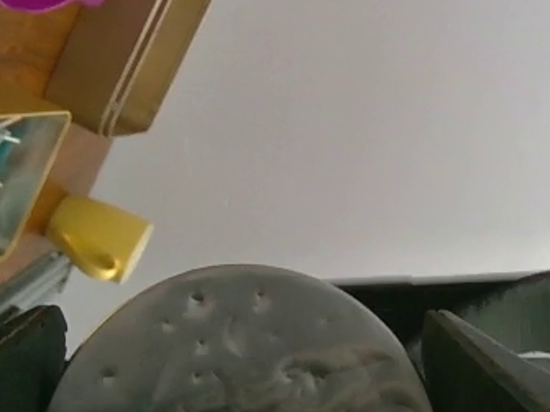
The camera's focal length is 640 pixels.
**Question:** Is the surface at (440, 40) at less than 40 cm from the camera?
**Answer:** no

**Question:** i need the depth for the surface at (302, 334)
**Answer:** roughly 13.4 cm

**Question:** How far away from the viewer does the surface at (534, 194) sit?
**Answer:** roughly 88.3 cm

